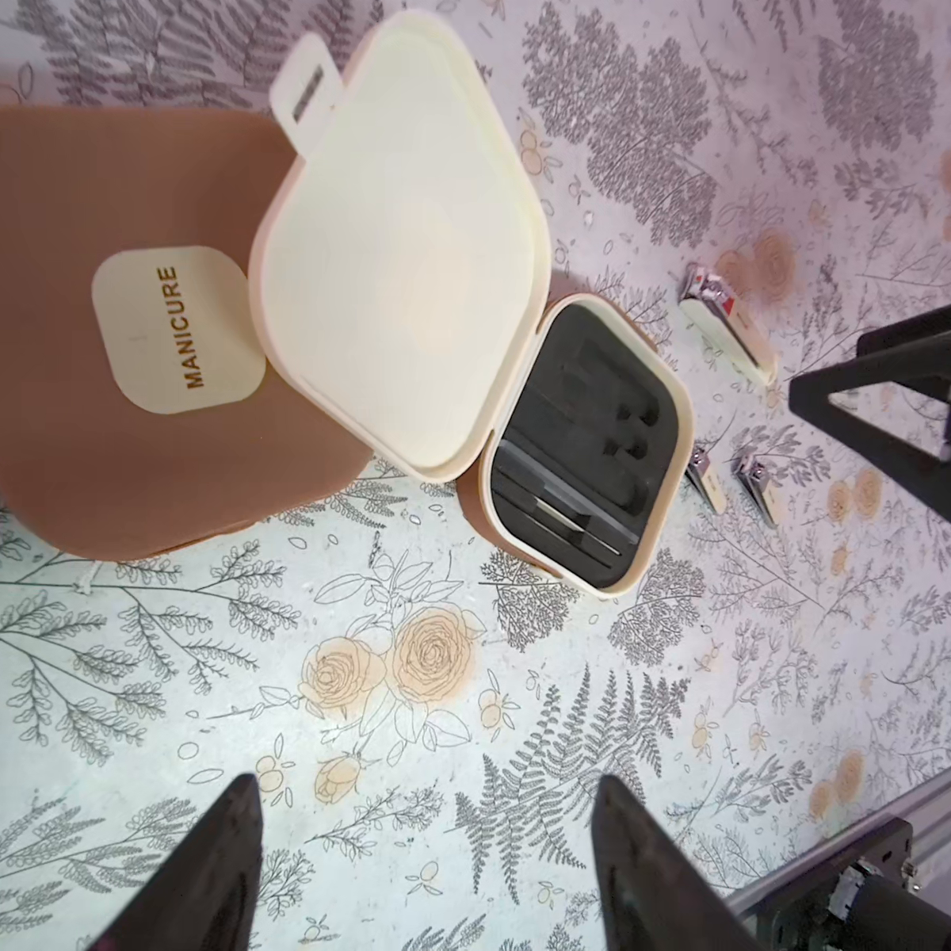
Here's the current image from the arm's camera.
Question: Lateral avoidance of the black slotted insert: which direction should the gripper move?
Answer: Left

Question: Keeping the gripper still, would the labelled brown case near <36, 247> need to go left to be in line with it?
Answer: No

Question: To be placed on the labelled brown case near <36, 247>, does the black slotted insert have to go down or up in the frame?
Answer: Up

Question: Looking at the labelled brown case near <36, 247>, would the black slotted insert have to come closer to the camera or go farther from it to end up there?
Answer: Closer

